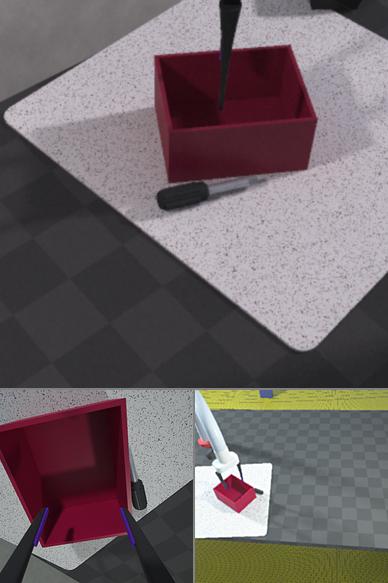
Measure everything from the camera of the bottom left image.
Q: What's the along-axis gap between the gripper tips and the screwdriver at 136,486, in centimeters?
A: Looks like 6.6 centimeters.
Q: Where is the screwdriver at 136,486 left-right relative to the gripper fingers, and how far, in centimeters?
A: Best guess: 7.2 centimeters to the right.
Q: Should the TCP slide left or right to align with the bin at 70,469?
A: Looks like left.
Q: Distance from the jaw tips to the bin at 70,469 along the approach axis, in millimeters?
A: Around 80 millimeters to go.
